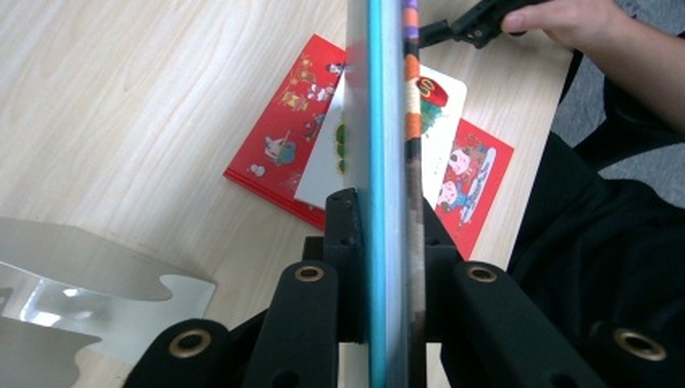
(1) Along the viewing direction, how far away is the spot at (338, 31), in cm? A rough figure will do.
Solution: Roughly 38 centimetres.
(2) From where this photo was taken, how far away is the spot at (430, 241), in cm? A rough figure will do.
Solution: Looks like 8 centimetres.
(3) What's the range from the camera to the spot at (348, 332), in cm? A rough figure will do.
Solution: Roughly 8 centimetres from the viewpoint.
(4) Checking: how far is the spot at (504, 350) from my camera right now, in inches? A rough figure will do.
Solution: Roughly 2 inches.
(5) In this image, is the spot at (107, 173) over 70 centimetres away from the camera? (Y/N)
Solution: N
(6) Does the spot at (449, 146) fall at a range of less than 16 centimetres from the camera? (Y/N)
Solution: N
